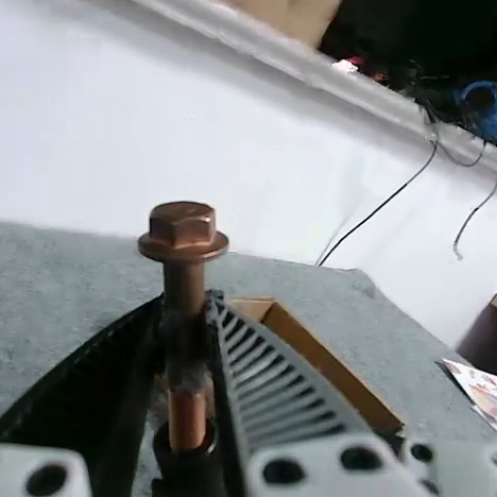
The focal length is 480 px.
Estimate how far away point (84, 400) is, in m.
0.093
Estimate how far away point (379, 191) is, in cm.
74.7
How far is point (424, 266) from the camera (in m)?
0.909
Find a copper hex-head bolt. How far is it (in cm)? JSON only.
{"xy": [182, 239], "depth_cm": 10.7}
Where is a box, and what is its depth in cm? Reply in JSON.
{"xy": [264, 310], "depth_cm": 44.7}
